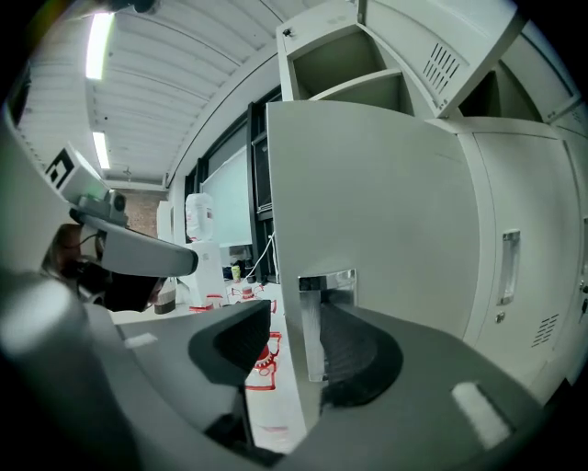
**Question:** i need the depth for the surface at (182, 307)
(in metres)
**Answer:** About 1.46 metres.

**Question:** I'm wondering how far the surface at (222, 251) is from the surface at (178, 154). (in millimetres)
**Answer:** About 2416 millimetres.

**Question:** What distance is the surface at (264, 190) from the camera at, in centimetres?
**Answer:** About 139 centimetres.

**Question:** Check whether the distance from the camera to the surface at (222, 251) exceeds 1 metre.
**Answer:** Yes.

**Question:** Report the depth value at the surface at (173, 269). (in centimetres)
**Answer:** About 8 centimetres.

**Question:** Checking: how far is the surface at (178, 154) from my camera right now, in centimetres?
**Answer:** About 219 centimetres.

